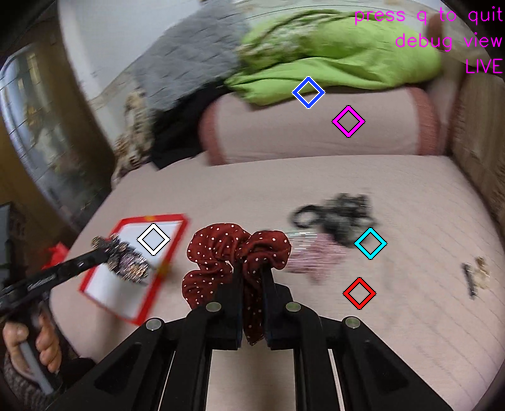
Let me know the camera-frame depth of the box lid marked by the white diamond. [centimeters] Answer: 40.7
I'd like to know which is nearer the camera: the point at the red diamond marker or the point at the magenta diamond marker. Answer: point at the red diamond marker
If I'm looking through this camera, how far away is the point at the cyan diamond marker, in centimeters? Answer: 26.8
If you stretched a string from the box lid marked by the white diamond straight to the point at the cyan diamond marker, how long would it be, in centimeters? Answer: 43.9
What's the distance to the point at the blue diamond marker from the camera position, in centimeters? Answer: 44.5
